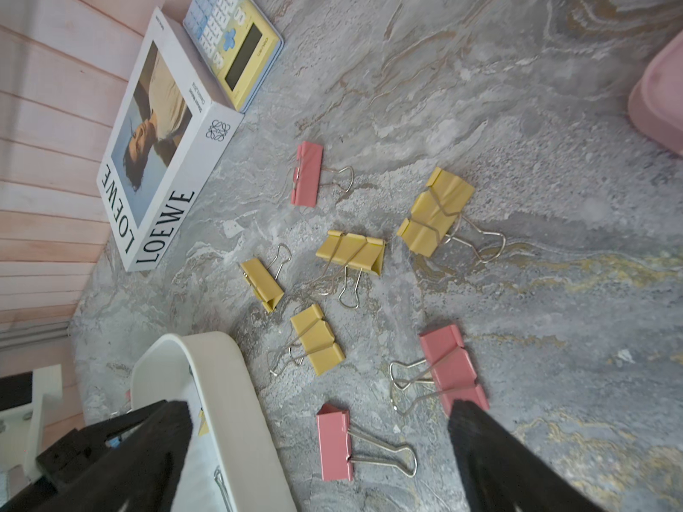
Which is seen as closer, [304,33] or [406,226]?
[406,226]

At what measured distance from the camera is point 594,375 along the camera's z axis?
0.166m

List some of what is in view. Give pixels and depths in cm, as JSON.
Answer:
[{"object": "book", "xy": [159, 156], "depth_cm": 33.0}, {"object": "pink clip", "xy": [335, 444], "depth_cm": 24.1}]

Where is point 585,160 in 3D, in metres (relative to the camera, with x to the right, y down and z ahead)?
(0.132, -0.049, 0.165)

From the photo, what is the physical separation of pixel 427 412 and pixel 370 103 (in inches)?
8.79

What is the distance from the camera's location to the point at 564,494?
65 millimetres

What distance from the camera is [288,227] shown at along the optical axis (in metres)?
0.279

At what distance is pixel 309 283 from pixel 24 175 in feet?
1.624

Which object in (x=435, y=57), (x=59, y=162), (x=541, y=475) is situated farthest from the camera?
(x=59, y=162)

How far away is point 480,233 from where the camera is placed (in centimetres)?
19.3

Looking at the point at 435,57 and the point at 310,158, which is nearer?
the point at 435,57

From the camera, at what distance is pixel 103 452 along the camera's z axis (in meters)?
0.229

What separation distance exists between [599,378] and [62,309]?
1022 mm

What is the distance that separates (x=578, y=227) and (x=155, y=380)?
17.15 inches

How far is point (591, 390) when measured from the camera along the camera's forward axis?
166mm

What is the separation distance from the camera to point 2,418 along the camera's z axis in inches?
8.44

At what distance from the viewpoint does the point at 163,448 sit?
75 millimetres

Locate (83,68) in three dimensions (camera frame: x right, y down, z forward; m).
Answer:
(-0.327, -0.221, 0.336)
